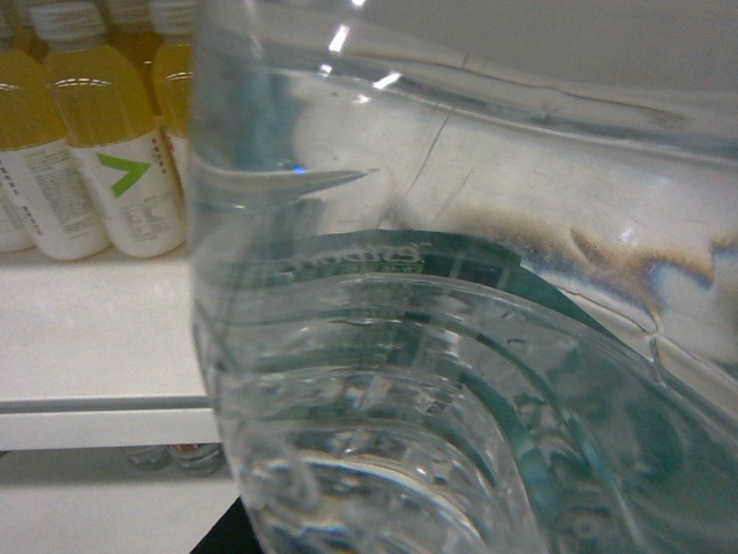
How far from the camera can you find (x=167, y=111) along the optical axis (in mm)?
338

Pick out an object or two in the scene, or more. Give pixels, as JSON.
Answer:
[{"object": "water bottle", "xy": [462, 381]}]

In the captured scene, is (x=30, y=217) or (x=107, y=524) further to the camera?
(x=107, y=524)

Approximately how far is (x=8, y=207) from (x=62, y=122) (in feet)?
0.279

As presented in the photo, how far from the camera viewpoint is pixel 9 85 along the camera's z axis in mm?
304

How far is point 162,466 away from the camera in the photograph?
0.546 metres

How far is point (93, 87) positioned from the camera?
31.7 cm

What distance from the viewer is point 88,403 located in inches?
10.86

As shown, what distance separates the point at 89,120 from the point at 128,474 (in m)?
0.417

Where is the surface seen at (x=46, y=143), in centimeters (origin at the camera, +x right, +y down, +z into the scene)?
(-23.8, -10.3, 32.8)

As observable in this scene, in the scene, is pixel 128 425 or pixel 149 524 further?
pixel 149 524

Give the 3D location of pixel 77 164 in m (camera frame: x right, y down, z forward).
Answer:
(-0.222, -0.091, 0.338)

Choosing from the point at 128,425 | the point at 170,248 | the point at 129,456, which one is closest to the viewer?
the point at 128,425

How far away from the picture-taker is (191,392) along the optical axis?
0.904 feet

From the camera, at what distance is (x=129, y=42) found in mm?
324

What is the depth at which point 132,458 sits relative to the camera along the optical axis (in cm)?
55.4

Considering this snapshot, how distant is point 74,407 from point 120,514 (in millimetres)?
314

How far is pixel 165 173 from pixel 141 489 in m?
0.383
